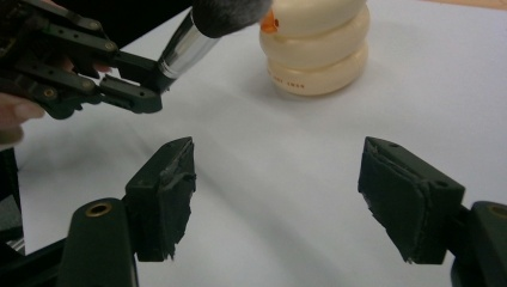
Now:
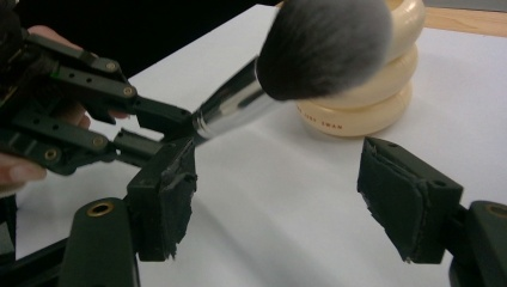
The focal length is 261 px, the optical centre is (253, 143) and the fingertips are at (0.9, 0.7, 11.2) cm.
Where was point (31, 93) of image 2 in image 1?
[27, 46]
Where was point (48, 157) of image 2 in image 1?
[47, 94]
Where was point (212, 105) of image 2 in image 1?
[169, 49]
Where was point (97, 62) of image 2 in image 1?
[81, 21]
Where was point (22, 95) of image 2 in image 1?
[20, 46]
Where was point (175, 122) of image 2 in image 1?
[146, 70]
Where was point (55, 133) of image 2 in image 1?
[51, 77]
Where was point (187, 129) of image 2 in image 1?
[156, 74]
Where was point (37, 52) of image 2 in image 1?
[30, 10]
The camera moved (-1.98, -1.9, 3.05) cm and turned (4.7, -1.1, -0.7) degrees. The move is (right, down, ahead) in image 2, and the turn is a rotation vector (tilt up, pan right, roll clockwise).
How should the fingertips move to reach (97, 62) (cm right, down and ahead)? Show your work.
Same point in image 1: (81, 21)
Lens distortion: small, but the parallax is too slight for a reliable depth
Depth by eye ≈ 16.2 cm
Right of the camera = (x - centre x) · depth / focal length = (97 - 253) · 16.2 / 261 = -9.7 cm
Down from the camera = (y - centre y) · depth / focal length = (62 - 143) · 16.2 / 261 = -5.0 cm
From the fingertips = (right, down, depth) - fingertips = (-9.7, -5.0, 16.2) - (0.9, 0.7, 11.2) = (-10.6, -5.7, 5.0) cm
Would closing now pinch that exact spot? no
